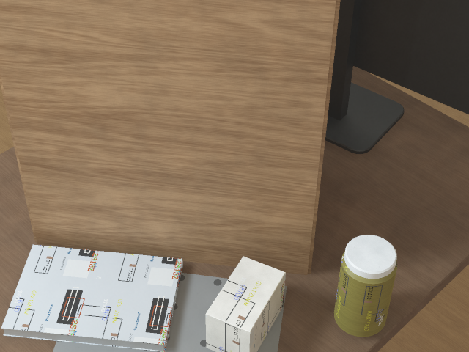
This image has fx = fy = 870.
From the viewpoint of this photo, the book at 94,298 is 4.2 feet away.
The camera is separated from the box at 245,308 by 4.0 feet.
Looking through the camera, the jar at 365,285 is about 3.9 feet away.
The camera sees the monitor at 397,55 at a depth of 4.8 feet.
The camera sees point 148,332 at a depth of 4.1 feet.
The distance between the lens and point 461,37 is 4.5 feet.
